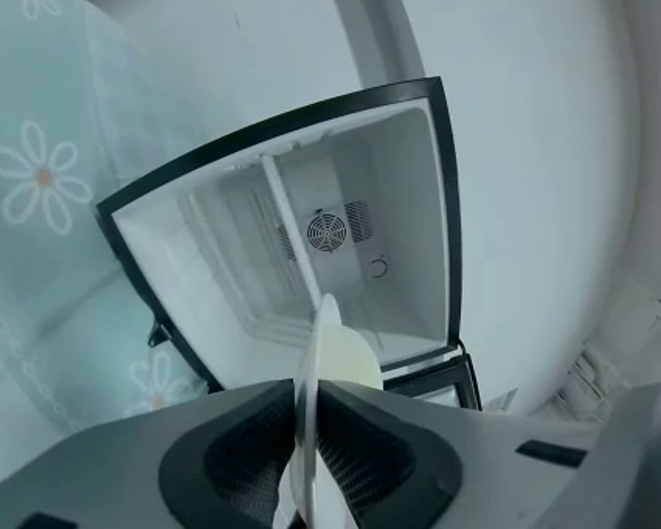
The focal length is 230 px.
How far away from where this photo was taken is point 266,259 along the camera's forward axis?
0.491 m

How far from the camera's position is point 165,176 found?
0.215 meters

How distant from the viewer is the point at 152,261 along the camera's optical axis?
0.281m

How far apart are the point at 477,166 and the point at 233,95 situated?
824 mm

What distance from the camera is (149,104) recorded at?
0.381 m

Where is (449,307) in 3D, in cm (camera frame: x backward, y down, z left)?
(-33.5, 6.5, -17.9)

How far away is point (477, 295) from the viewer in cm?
95.8

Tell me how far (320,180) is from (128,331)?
0.407 meters

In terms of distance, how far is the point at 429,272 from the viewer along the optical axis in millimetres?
352

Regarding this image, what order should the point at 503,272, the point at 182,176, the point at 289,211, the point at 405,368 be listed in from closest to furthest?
the point at 182,176 < the point at 289,211 < the point at 405,368 < the point at 503,272

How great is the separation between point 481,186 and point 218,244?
0.850 metres

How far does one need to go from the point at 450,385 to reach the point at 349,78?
0.834 meters

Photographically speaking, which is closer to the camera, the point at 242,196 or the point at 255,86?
the point at 242,196

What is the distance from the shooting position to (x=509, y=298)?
1004 millimetres

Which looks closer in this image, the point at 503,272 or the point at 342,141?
the point at 342,141

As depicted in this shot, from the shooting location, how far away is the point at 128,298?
0.866 ft

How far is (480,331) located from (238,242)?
1197 millimetres

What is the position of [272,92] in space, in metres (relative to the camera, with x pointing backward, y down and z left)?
(-0.610, -0.533, 0.170)

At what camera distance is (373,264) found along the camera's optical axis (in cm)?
52.2

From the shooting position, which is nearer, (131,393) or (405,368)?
(131,393)

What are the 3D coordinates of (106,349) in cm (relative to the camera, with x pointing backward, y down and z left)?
(-20.7, 10.9, 27.4)

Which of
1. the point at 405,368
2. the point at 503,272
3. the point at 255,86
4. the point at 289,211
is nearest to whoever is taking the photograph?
the point at 289,211

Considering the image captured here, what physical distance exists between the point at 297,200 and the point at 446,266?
29.1cm
